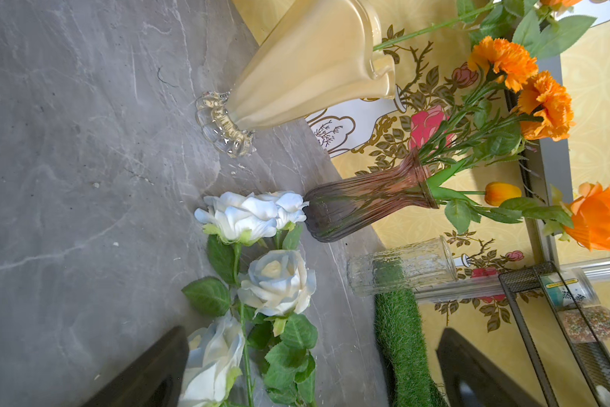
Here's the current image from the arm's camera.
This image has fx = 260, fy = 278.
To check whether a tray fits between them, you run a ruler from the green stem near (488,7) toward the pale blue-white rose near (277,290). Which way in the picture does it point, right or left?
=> Left
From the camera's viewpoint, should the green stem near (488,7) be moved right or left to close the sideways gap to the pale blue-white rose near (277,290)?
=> Left
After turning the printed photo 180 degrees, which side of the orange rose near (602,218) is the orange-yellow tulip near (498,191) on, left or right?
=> Right
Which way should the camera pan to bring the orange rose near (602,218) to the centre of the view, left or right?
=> Right
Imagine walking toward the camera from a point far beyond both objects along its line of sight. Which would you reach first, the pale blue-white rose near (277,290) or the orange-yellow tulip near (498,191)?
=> The orange-yellow tulip
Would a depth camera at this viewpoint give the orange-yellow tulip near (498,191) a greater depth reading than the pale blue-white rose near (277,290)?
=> Yes
